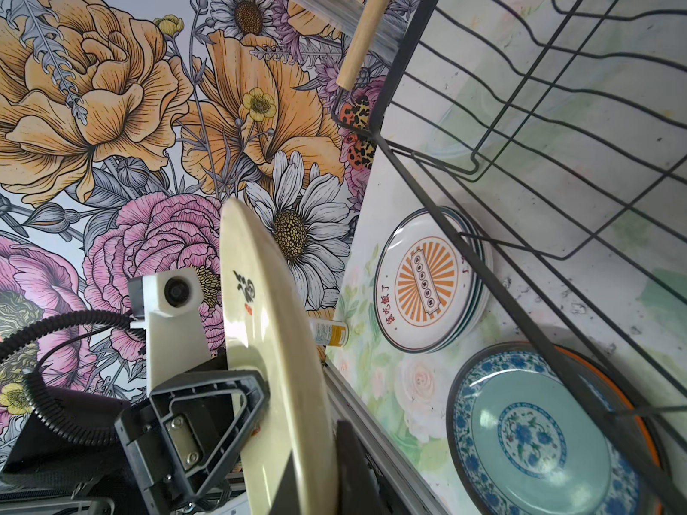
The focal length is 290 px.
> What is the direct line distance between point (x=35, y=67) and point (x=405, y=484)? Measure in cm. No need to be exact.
81 cm
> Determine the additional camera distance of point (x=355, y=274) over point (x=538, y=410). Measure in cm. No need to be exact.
35 cm
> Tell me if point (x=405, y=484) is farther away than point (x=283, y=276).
yes
